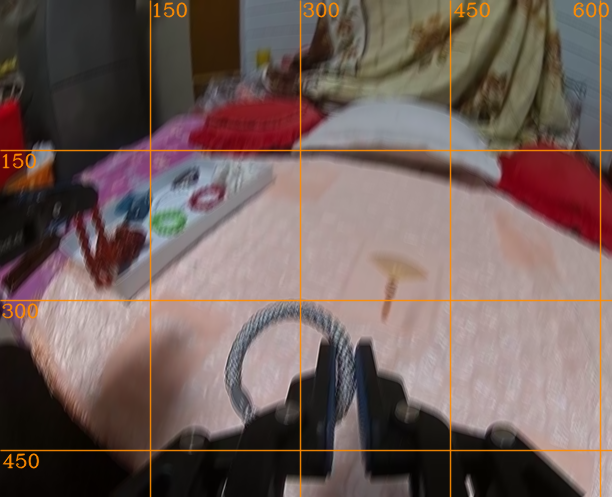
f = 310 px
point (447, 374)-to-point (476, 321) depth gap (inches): 1.8
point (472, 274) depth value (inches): 13.3
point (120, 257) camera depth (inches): 13.5
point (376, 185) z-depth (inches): 20.8
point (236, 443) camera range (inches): 2.7
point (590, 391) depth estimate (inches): 7.2
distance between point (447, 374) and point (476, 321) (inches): 3.1
